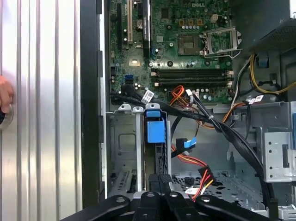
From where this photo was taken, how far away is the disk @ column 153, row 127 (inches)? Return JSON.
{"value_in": 8.8}
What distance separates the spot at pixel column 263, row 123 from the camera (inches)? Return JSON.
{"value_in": 10.8}
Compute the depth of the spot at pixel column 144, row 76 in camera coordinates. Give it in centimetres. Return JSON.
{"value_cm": 36.6}
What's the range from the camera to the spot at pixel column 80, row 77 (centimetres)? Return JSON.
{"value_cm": 20.8}
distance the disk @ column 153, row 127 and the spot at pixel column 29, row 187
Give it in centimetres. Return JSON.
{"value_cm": 32.6}
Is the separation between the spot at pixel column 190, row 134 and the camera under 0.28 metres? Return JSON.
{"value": false}
